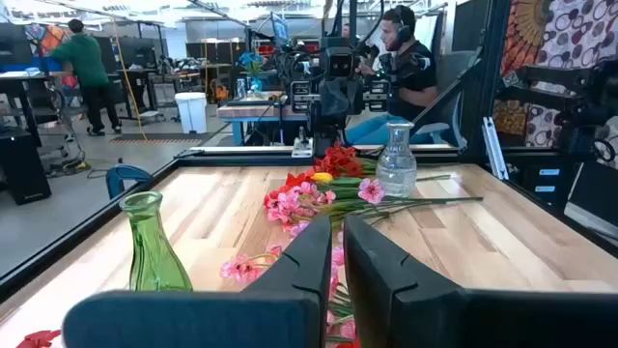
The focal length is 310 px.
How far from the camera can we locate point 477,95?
27.40 inches

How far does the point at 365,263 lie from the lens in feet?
0.253

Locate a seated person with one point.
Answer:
[406,67]

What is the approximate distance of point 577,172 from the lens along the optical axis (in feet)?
2.538

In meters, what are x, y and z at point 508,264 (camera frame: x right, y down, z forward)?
(0.243, 0.108, 0.383)

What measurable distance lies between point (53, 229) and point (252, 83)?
1.803m

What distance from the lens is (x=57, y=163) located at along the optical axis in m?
3.455

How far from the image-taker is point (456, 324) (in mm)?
41

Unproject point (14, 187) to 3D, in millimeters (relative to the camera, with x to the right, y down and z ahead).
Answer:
(-2528, 86, 2644)

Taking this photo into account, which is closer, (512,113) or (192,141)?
(512,113)

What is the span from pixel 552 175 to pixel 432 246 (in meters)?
0.530

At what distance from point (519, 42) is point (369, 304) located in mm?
3404

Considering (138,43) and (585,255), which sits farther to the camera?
(138,43)

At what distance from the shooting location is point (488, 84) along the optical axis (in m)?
0.682

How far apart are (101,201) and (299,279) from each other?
10.481ft

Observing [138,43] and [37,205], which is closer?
[37,205]

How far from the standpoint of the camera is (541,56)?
274.7 cm

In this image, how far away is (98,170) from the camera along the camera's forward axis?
3.409m
